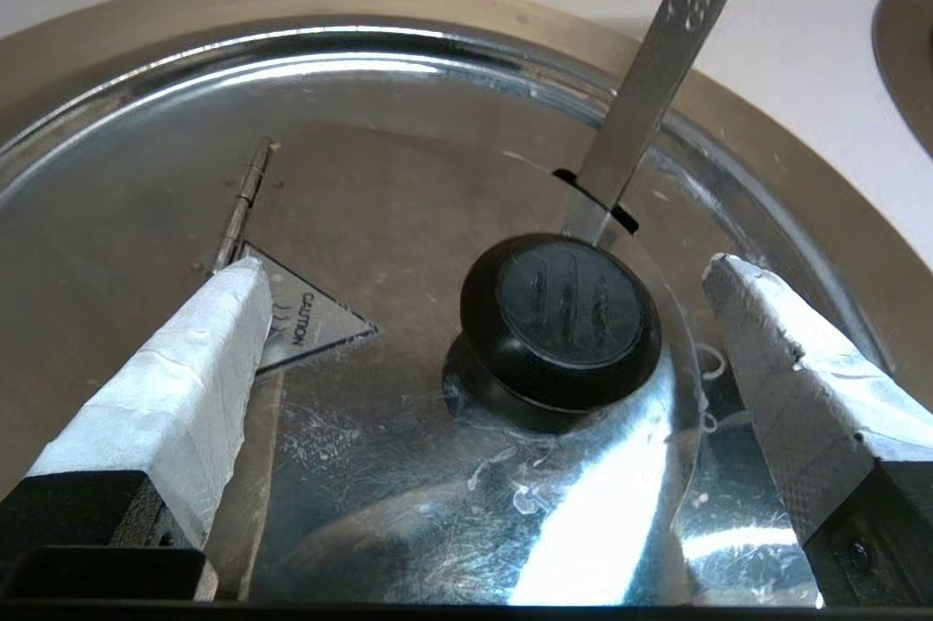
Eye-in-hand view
[INFO] the rod seen at x=644, y=97 ↔ the black knob seen at x=563, y=314 distance: 7 centimetres
[INFO] camera-to-rod seen at x=644, y=97 distance: 16 centimetres
[INFO] the black knob seen at x=563, y=314 - width: 4 centimetres
[INFO] the black knob seen at x=563, y=314 camera distance: 13 centimetres
[INFO] distance from camera to the lid seen at x=369, y=195: 17 centimetres
